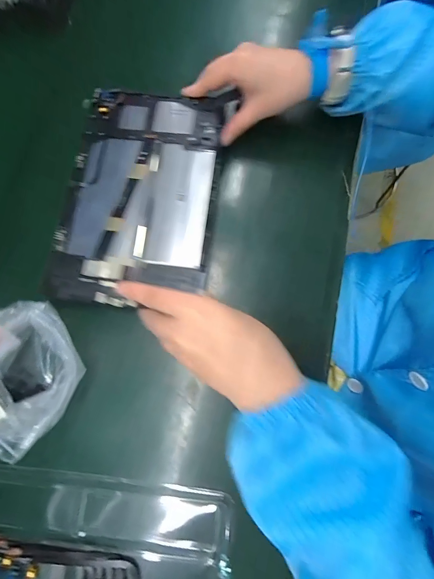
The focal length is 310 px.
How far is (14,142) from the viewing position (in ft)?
1.512

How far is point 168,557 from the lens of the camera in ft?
0.855

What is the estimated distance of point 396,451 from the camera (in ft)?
0.652

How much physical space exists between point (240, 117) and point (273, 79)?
4.7 cm

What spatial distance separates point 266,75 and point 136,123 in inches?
5.70

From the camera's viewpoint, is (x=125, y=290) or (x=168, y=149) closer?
(x=125, y=290)

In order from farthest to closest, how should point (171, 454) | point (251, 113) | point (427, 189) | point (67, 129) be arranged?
point (427, 189) > point (67, 129) > point (251, 113) > point (171, 454)

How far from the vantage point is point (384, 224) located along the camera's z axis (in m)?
1.038

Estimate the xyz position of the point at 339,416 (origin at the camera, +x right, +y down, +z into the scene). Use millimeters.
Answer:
(80, 83, 201)

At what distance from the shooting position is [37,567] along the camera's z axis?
263 mm

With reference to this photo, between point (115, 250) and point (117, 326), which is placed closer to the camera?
point (115, 250)

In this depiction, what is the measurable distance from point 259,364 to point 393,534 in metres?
0.121

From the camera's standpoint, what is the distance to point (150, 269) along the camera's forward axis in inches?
11.58

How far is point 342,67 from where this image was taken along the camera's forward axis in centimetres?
29.1

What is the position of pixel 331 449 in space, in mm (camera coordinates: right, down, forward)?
(69, 97, 186)

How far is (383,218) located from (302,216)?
0.840 metres

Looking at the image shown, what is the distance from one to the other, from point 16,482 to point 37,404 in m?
0.072

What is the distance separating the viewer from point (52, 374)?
0.996 feet

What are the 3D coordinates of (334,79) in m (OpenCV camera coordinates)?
(0.114, -0.205, 0.298)

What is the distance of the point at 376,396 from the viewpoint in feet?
1.105

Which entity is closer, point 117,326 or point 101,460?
point 101,460

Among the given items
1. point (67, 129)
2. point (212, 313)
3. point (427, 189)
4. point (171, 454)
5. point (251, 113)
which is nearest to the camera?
point (212, 313)

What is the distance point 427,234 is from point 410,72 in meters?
0.631
